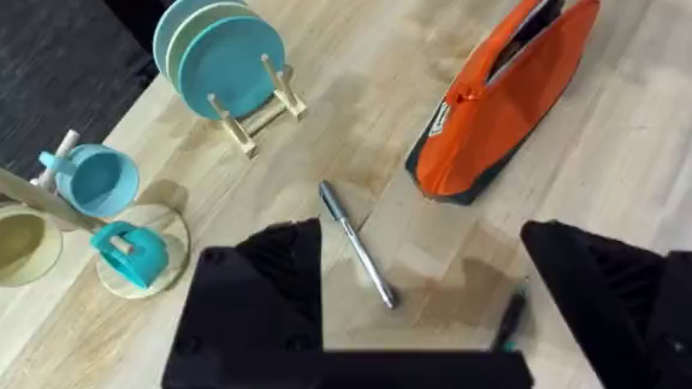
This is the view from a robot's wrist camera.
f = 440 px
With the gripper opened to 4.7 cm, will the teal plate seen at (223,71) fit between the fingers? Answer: no
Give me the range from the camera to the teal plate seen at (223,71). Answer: 43.4 cm
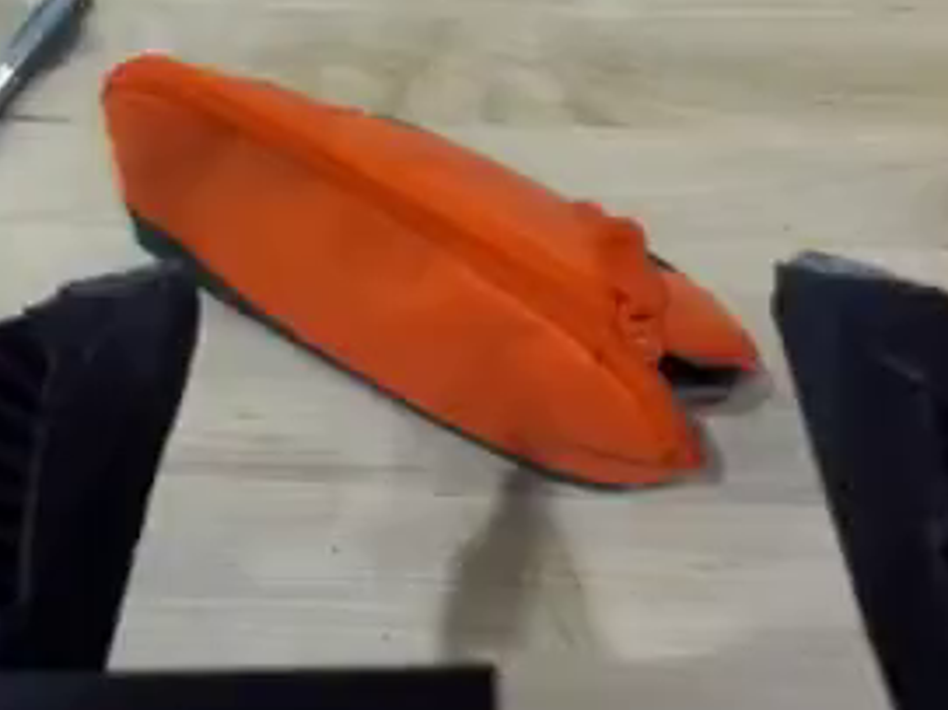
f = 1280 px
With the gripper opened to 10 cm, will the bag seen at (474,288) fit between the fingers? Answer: yes
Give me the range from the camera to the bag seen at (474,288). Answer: 37.8 cm
